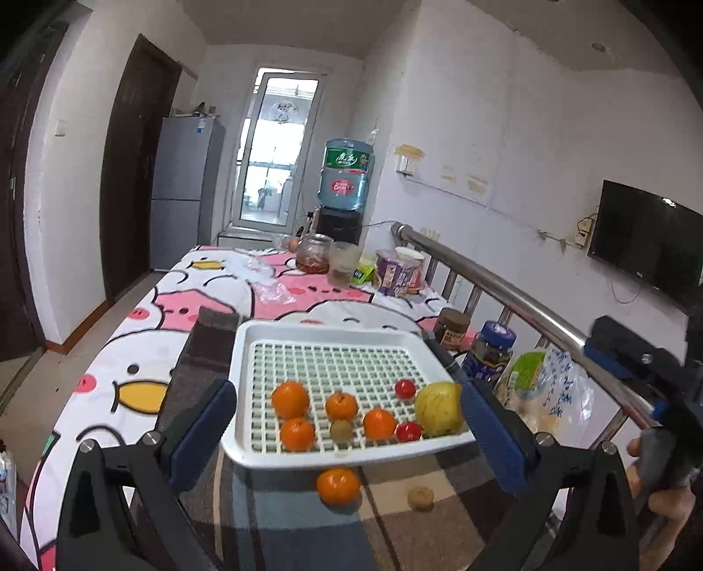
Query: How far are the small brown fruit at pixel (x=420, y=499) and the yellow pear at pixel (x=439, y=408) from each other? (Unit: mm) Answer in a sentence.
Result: Measured point to point, the small brown fruit at pixel (x=420, y=499) and the yellow pear at pixel (x=439, y=408) are 109 millimetres apart.
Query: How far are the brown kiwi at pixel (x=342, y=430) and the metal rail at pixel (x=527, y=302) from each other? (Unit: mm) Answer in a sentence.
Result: Measured point to point, the brown kiwi at pixel (x=342, y=430) and the metal rail at pixel (x=527, y=302) are 527 millimetres apart.
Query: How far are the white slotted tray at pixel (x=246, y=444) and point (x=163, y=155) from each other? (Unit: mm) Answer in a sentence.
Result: Measured point to point, the white slotted tray at pixel (x=246, y=444) and point (x=163, y=155) are 2417 millimetres apart.
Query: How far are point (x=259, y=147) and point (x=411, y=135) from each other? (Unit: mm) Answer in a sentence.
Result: Measured point to point, point (x=259, y=147) and point (x=411, y=135) are 2117 millimetres apart.
